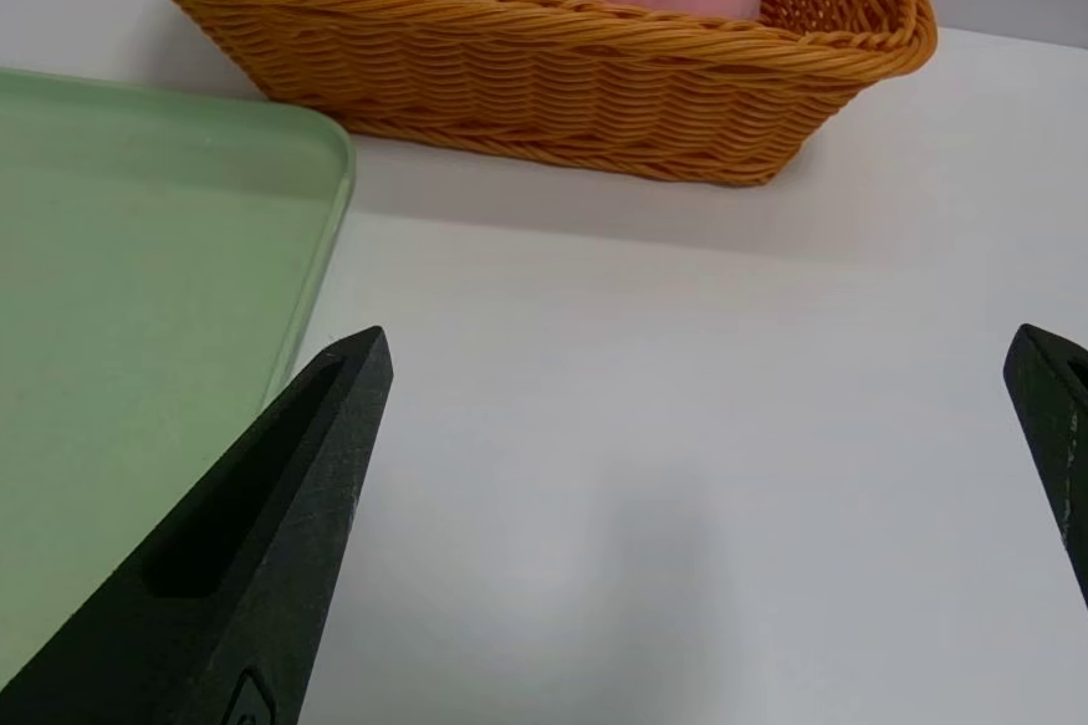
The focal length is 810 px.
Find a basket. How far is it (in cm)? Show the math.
Pixel: (550, 78)
Edges: (231, 59), (926, 59)
Apparent size = 926 - 231 = 695 px
True size: about 26.1 cm
Depth = focal length * true size / apparent size = 810 * 26.1 / 695 = 30.4 cm
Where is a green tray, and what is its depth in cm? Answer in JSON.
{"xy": [80, 228], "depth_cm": 29.7}
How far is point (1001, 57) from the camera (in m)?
0.478
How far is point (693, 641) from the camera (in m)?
0.235
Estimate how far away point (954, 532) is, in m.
0.272
